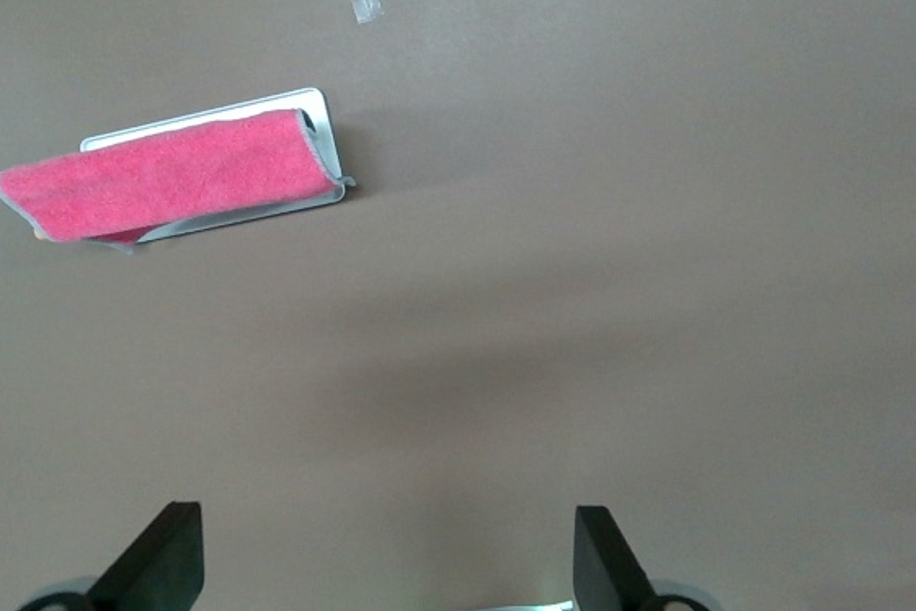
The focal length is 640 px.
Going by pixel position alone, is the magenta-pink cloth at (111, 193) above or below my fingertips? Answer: above
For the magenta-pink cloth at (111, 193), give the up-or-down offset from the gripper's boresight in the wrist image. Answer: up by 99 mm
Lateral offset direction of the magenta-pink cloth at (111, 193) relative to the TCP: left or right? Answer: left
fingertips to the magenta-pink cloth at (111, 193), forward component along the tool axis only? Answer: about 332 mm
